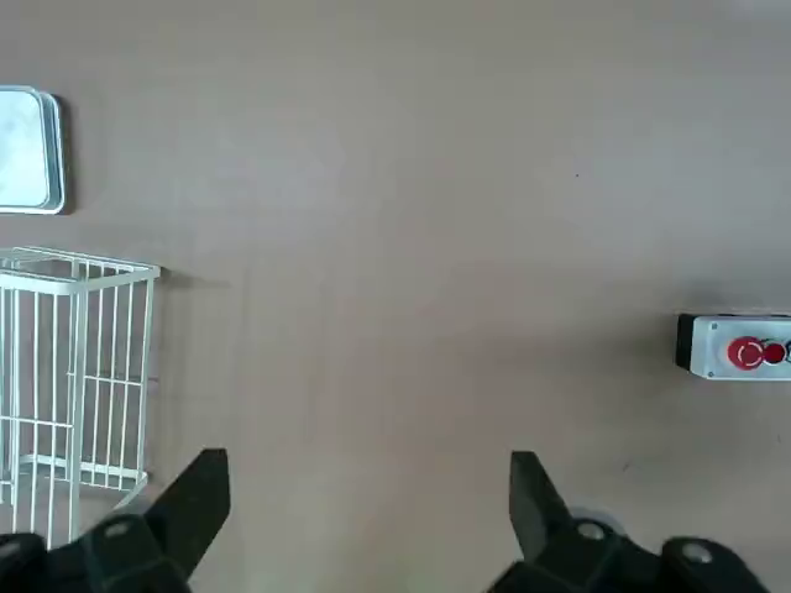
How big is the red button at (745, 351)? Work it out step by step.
Physical size ≈ 3.8 cm
Edges: (745, 336), (745, 370)
Size in pixels = 370 - 336 = 34 px
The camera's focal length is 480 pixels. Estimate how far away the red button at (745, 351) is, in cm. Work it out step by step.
Depth = focal length · physical size / size in pixels = 480 · 3.8 / 34 = 53.6 cm
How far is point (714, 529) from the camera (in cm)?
66.1
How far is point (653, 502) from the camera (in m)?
0.66
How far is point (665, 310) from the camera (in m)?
0.62
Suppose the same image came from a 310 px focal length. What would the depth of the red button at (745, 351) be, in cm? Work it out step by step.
Depth = focal length · physical size / size in pixels = 310 · 3.8 / 34 = 34.6 cm
